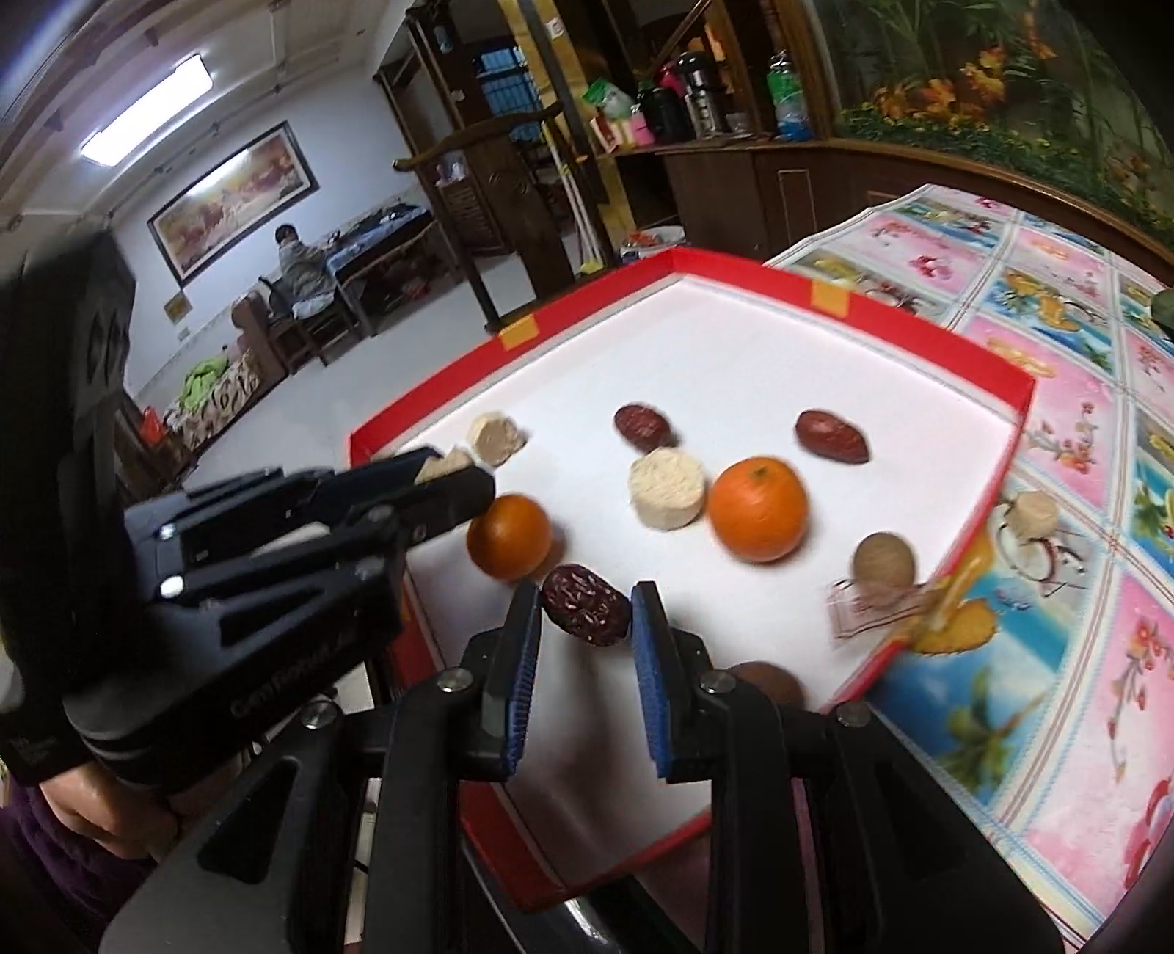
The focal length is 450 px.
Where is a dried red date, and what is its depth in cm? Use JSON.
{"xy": [588, 606], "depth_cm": 11.4}
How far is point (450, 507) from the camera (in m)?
0.136
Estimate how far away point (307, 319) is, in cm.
306.6
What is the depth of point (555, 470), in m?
0.205
